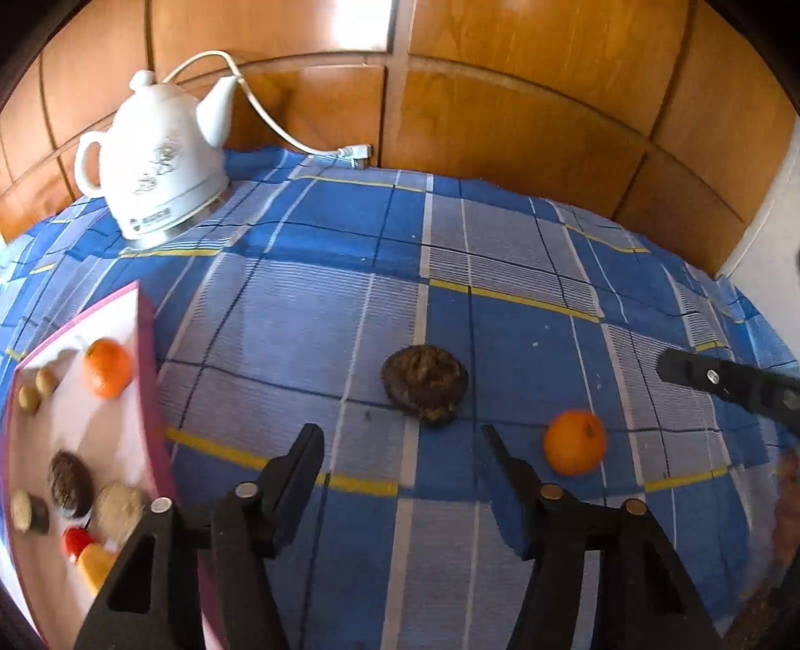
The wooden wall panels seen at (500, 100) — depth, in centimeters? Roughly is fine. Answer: It's 28 centimeters away.
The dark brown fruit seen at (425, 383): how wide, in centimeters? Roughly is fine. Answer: About 5 centimeters.
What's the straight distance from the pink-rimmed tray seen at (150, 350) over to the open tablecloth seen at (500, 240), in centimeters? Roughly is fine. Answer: Roughly 32 centimeters in a straight line.
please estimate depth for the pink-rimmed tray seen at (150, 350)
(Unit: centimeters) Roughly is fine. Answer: Roughly 16 centimeters from the viewpoint.
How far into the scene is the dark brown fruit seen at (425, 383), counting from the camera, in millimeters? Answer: That's 159 millimeters.
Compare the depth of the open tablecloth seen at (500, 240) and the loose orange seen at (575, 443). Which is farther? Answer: The open tablecloth.
